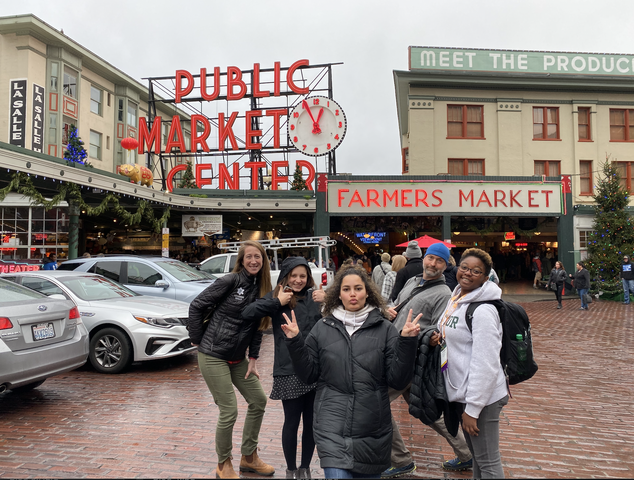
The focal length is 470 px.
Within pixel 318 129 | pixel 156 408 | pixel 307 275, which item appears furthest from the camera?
pixel 318 129

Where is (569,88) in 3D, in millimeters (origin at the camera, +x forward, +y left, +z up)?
(23953, -12905, 7765)

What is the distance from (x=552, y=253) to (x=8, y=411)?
25.1 meters

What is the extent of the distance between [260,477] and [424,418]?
5.33 ft

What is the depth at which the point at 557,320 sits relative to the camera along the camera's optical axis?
1313 cm

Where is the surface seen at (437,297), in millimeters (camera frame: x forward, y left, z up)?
(3904, -1008, -475)

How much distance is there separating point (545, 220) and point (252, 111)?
17074 mm

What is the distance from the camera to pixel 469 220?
73.7ft

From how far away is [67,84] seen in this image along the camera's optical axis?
2978 cm

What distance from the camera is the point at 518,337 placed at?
9.55 ft

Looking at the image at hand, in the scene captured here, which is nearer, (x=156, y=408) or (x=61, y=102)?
(x=156, y=408)

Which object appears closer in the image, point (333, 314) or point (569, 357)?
point (333, 314)

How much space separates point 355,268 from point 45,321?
4252 millimetres

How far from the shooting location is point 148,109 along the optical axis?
35.1 meters

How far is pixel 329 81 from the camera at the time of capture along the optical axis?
2811 cm

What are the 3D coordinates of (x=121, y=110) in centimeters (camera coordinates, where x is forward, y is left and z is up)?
(3512, 1463, 973)

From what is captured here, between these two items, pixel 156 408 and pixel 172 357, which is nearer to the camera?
pixel 156 408

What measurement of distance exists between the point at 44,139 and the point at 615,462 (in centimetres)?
3161

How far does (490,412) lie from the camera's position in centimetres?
284

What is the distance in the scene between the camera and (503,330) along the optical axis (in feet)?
9.46

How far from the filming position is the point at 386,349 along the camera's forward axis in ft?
9.18

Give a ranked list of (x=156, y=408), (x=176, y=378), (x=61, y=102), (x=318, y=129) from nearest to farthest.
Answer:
(x=156, y=408) < (x=176, y=378) < (x=318, y=129) < (x=61, y=102)

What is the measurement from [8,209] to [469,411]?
27566 mm
